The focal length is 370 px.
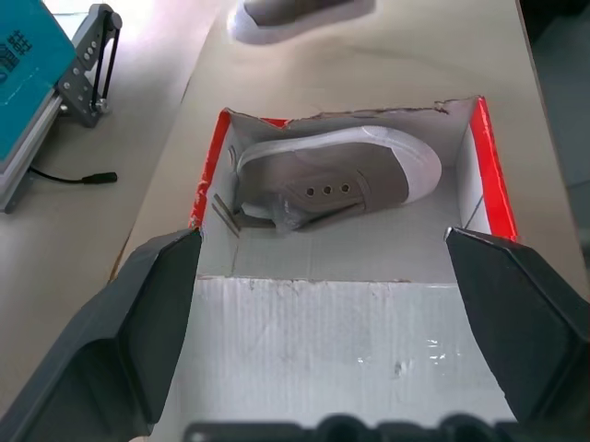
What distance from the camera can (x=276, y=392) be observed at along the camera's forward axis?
0.718 ft

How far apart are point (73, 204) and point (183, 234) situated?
0.35 m

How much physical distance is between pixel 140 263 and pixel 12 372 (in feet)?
1.07

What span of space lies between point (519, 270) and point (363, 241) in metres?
0.23

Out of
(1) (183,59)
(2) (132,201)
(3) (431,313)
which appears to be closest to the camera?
(3) (431,313)

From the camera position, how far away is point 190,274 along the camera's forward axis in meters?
0.09

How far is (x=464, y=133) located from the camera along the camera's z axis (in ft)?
0.90

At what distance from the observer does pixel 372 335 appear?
0.675ft

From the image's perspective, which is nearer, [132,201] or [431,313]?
[431,313]

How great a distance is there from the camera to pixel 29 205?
0.38m

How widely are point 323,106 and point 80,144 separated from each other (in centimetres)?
28.2

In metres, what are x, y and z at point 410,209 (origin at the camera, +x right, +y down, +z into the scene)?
(0.099, -0.012, 0.310)

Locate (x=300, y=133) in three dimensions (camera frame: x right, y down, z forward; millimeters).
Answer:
(4, -74, 297)

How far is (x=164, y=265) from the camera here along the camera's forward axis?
77 mm

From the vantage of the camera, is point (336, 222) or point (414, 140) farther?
point (336, 222)

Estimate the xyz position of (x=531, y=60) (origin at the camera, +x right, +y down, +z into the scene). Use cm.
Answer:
(24.7, -17.1, 37.1)

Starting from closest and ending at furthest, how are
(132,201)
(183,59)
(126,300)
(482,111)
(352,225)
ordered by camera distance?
(126,300) < (482,111) < (352,225) < (132,201) < (183,59)

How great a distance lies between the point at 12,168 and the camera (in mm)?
330

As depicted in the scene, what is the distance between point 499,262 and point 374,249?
22.2cm

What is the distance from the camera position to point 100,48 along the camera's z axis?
1.390ft

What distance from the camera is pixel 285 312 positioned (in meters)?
0.21

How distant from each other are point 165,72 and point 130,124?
0.296 feet
